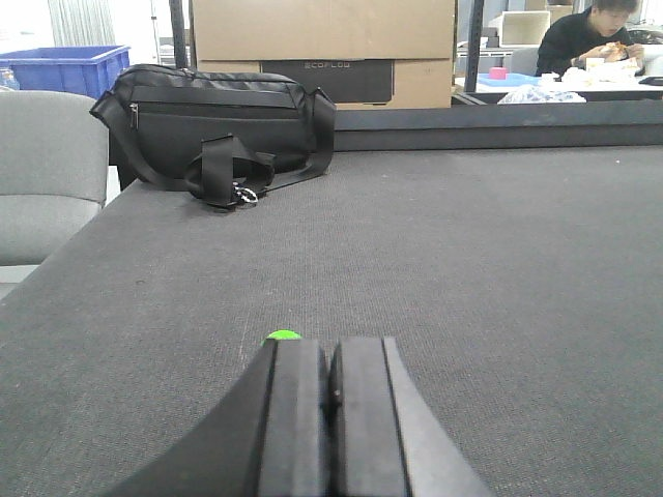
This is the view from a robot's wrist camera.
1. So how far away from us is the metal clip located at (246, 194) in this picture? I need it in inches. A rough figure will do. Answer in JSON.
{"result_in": 27}
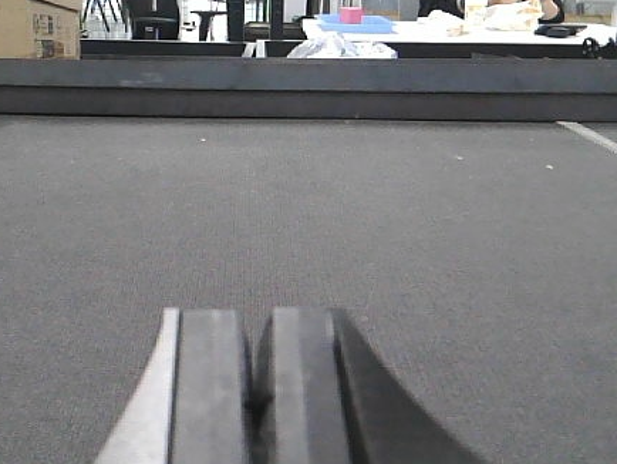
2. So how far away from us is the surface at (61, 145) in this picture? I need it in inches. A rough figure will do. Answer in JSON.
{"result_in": 31}
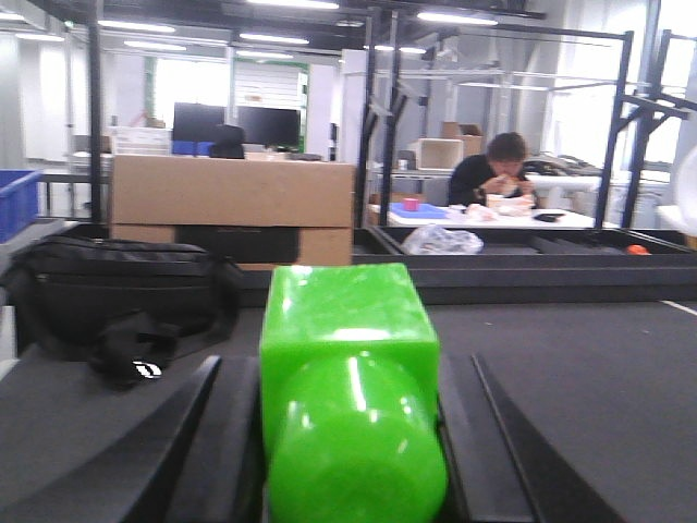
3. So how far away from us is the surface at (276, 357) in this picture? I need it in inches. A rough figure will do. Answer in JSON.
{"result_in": 4}
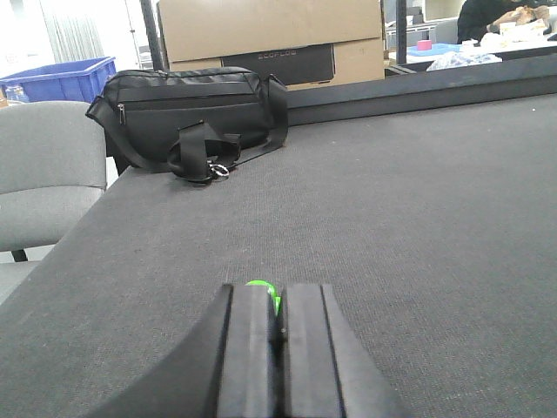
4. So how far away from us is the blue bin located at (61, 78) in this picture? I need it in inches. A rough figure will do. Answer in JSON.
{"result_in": 55}
